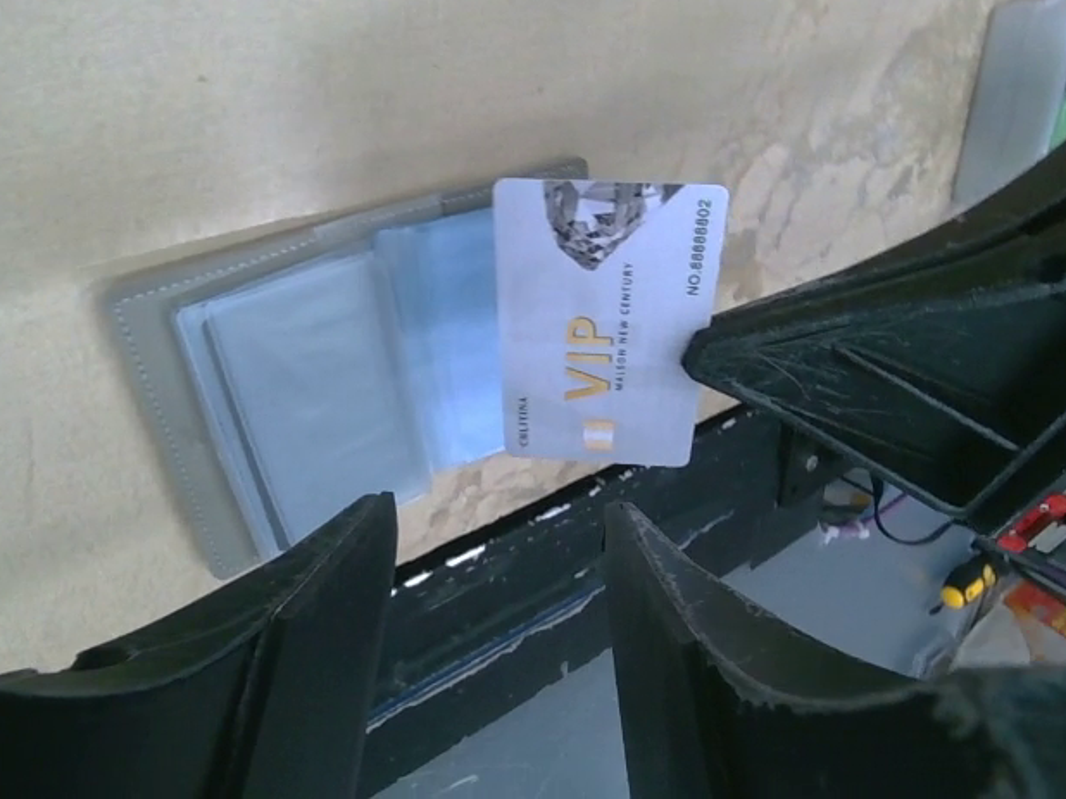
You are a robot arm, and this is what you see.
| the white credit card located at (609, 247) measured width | 52 mm. |
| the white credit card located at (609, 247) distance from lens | 179 mm. |
